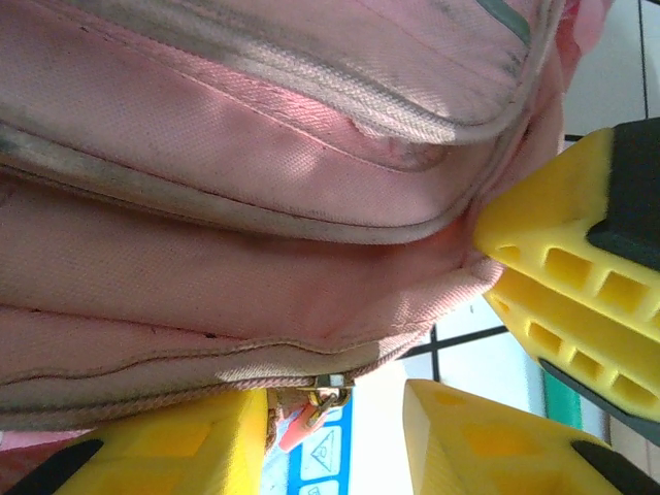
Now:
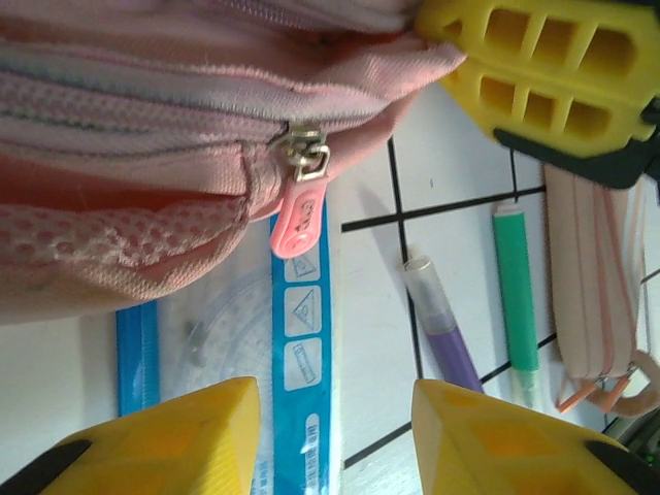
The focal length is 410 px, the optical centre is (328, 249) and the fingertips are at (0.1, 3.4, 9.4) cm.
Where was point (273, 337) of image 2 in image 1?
[289, 481]
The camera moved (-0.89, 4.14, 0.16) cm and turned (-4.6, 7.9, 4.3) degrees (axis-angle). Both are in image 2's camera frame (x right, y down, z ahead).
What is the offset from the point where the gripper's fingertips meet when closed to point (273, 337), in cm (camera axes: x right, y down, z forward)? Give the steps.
In image 1: (289, 481)
Lens distortion: small
Corrected for the turn = (289, 481) rotated by (4.6, -7.9, -4.3) degrees = (250, 448)
Disparity in y = 448 - 337 = 111 px
Pixels from centre = 448 - 249 = 199 px
Depth = (focal length * move down - pixels from centre * move ahead) / disparity = (410 * 4.14 - 199 * 0.16) / 111 = (1697.4 - 31.84) / 111 = 1665.56 / 111 = 15.0 cm
Right of the camera = (x - centre x) * depth / focal length = (273 - 328) * 15.0 / 410 = -2.0 cm
Down from the camera = (y - centre y) * depth / focal length = (337 - 249) * 15.0 / 410 = 3.2 cm
From the fingertips = (right, down, depth) - fingertips = (-2.0, 3.2, 15.0) - (0.1, 3.4, 9.4) = (-2.1, -0.2, 5.6) cm
Would closing now pinch that exact spot? no
